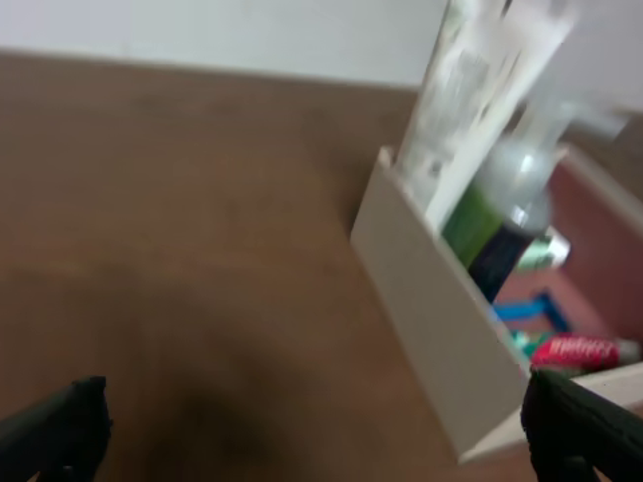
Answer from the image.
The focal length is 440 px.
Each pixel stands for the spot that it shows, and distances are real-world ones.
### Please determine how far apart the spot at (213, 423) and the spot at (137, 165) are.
25.2 centimeters

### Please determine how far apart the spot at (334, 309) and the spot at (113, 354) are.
15.0 centimeters

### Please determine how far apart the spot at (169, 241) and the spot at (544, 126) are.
27.0 centimeters

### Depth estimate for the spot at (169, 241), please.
33.5 centimeters

